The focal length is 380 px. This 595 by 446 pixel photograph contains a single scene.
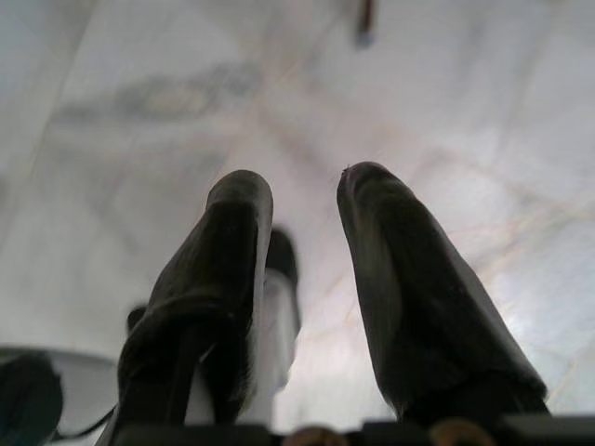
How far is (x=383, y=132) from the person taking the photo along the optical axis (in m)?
0.600

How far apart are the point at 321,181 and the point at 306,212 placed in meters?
0.055

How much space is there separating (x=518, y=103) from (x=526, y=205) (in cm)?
16.2

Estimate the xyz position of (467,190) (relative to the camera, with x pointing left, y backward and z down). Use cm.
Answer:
(-27.3, -59.9, -4.5)

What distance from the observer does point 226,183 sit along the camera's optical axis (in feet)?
0.325

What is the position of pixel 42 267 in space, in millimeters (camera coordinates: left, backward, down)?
(444, -653, 86)

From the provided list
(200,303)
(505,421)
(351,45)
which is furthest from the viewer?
(351,45)

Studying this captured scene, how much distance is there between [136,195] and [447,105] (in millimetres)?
531

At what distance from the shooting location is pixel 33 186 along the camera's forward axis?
650mm

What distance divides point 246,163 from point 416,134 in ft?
0.906

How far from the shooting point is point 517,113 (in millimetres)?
588

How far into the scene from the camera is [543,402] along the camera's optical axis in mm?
78

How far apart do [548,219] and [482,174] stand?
128 mm

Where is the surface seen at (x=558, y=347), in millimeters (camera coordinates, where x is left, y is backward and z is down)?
(-427, -609, 212)

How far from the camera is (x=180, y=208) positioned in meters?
0.629

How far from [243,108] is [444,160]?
0.336 metres

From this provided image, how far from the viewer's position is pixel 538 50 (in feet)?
1.905

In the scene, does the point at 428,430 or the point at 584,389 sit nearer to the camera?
the point at 428,430

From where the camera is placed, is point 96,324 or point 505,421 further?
point 96,324

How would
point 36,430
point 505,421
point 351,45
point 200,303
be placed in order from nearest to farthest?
point 505,421, point 200,303, point 36,430, point 351,45

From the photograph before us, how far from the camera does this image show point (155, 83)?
62.5cm

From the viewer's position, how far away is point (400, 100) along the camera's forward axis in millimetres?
595
